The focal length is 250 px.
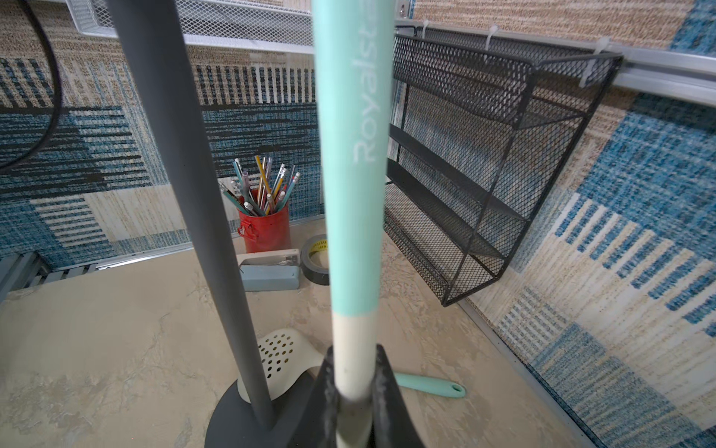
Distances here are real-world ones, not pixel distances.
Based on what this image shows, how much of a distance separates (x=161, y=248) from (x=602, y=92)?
0.782 metres

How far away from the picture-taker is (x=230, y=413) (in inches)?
12.41

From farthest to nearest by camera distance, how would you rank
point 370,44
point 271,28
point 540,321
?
point 271,28
point 540,321
point 370,44

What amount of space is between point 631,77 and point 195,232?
375 mm

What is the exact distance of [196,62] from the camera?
43.3 centimetres

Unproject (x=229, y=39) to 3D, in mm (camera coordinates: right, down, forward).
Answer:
(-197, -268, 397)

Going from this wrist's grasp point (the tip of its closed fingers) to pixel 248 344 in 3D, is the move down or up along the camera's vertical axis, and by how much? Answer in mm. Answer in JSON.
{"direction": "down", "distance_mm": 39}

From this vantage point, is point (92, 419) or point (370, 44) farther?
point (92, 419)

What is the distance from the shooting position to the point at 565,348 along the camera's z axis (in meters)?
0.361

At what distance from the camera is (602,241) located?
1.004 ft

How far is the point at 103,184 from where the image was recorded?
18.60 inches

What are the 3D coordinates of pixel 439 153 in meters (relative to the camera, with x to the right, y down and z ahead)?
(0.174, -0.130, 0.513)

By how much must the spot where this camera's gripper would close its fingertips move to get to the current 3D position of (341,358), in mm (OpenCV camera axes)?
(-4, -15, -25)

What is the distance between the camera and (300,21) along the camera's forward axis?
1.442ft

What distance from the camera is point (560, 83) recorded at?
28.0 cm

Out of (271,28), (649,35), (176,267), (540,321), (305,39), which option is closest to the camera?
(649,35)

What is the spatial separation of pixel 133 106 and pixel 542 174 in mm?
650

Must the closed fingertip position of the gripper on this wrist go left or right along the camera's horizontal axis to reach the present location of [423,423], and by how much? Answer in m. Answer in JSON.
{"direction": "right", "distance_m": 0.091}

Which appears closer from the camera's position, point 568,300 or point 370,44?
point 370,44

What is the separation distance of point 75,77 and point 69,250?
32.6cm

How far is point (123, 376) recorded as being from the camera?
340 mm

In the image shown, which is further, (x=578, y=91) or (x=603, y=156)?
(x=603, y=156)

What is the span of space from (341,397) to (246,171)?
1.878 feet

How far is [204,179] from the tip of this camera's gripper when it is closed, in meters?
0.103

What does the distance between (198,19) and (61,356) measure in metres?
0.493

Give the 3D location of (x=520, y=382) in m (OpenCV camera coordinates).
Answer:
(0.252, 0.226, 0.379)

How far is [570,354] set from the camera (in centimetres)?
35.8
